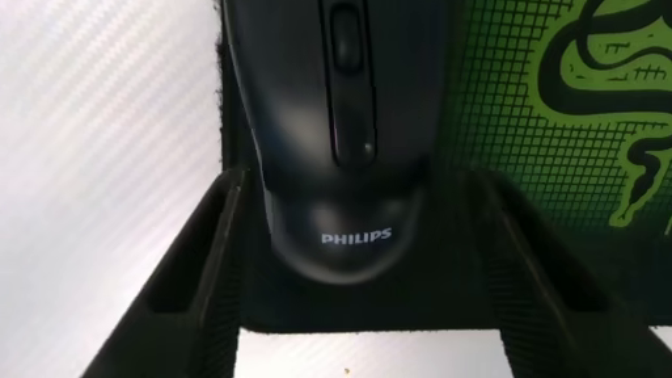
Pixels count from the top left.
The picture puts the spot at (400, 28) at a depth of 10 centimetres.
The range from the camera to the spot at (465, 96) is 15 centimetres.
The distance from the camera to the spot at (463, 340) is 19 centimetres.
